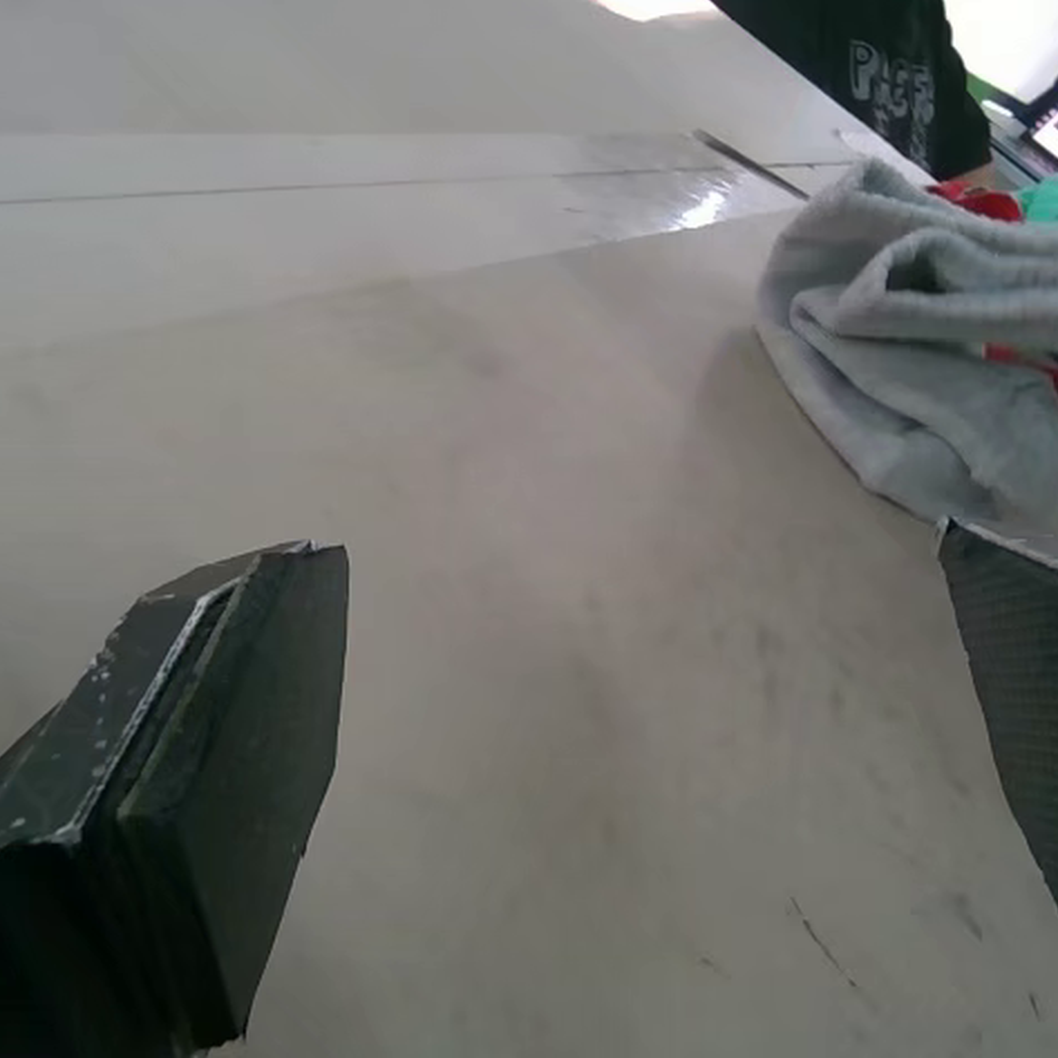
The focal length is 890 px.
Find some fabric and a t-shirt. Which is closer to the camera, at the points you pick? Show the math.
Fabric: pixel (889, 285), depth ≈ 23.8 cm
T-shirt: pixel (873, 41), depth ≈ 92.6 cm
Comparison: 23.8 < 92.6
Answer: fabric
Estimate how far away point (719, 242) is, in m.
0.330
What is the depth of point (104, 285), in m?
0.162
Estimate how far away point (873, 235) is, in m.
0.249
